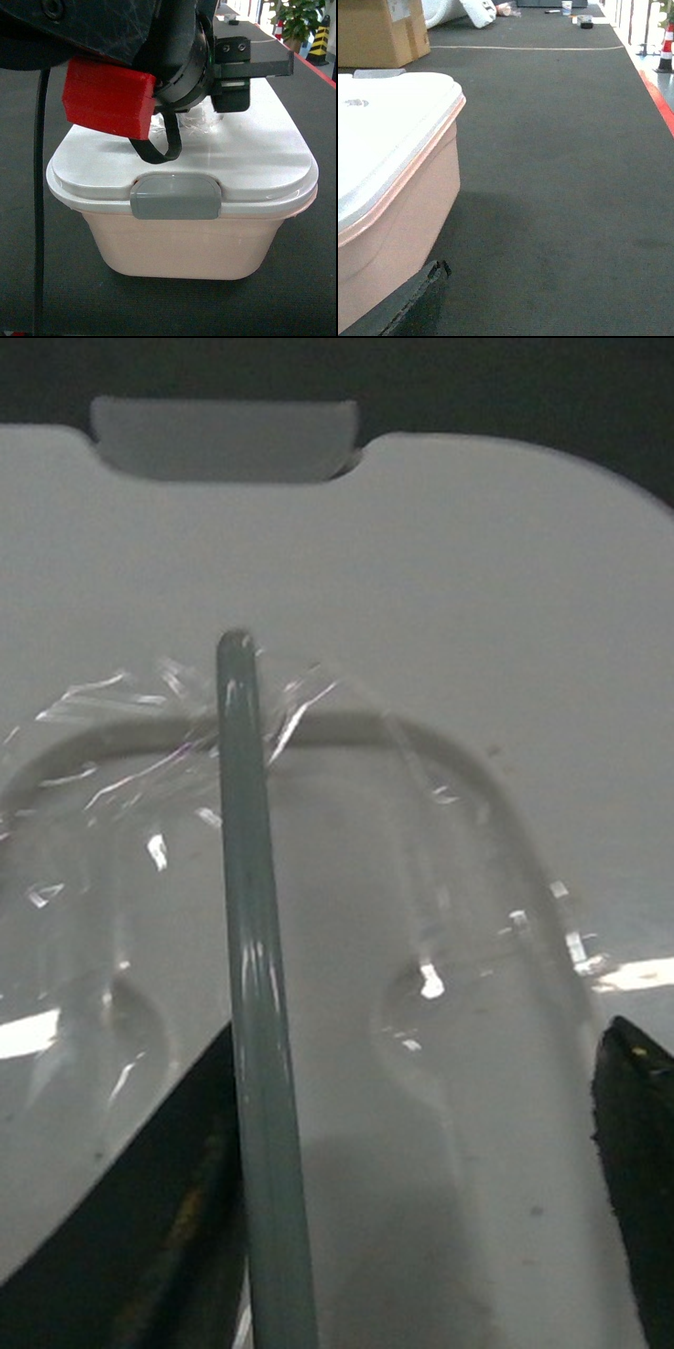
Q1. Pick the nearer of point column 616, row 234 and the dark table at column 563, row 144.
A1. point column 616, row 234

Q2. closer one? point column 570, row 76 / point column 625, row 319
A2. point column 625, row 319

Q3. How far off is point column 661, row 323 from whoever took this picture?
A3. 12.5 in

